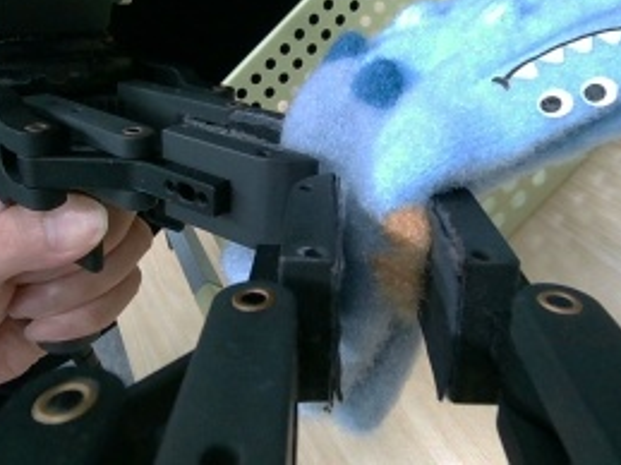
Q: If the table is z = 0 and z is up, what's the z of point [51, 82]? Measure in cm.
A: 21.0 cm
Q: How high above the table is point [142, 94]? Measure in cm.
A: 18.7 cm
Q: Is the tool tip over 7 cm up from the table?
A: yes
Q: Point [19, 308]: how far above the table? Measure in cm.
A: 16.8 cm
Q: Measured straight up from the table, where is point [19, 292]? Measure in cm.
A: 17.1 cm
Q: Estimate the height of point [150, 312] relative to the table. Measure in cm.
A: 0.0 cm
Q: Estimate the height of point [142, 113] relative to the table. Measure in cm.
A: 18.3 cm
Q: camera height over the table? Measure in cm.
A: 24.9 cm
